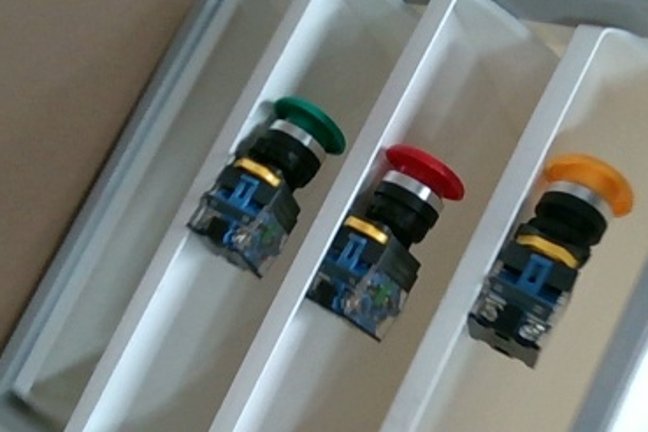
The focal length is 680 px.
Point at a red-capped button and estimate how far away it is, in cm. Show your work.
Position in the image: (410, 160)
Edge pixels: (390, 148), (464, 194)
Size in pixels = sqrt((464 - 390)**2 + (194 - 148)**2) = 87 px
Physical size ~ 3.6 cm
Distance from the camera = focal length * physical size / size in pixels = 680 * 3.6 / 87 = 28.1 cm
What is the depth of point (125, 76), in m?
0.344
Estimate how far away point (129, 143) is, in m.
0.346
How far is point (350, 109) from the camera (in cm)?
34.6
